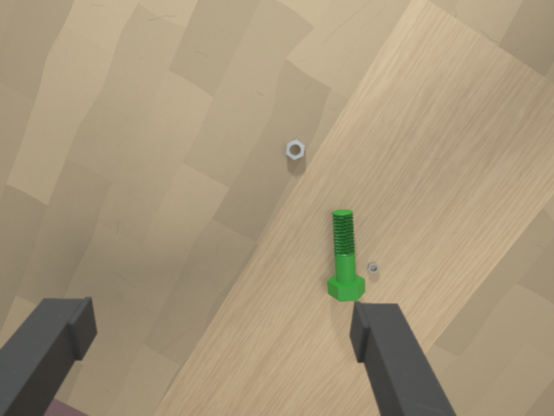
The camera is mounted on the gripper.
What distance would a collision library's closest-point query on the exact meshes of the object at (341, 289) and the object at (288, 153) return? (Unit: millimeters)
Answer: ~58 millimetres
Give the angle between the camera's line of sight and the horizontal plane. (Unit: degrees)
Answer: ~77 degrees
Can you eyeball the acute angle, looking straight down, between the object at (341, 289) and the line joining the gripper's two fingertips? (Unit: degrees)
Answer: ~83 degrees
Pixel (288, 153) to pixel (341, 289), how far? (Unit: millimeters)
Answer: ~134 millimetres
